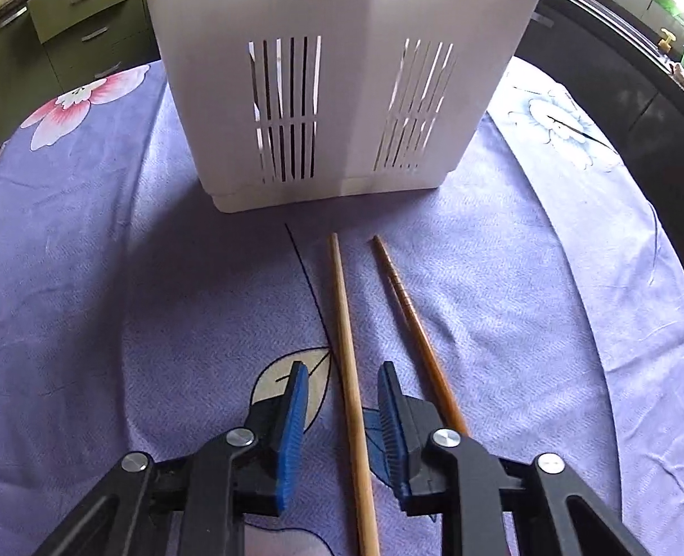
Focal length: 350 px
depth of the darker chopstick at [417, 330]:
15.0 centimeters.
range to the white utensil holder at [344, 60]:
10.4 centimeters.
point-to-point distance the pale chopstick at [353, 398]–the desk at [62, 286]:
16.4 centimeters.
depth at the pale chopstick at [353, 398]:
13.4 centimeters.
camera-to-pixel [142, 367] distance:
13.2 centimeters.
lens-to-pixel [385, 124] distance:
13.6 centimeters.
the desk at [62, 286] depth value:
14.4 centimeters.
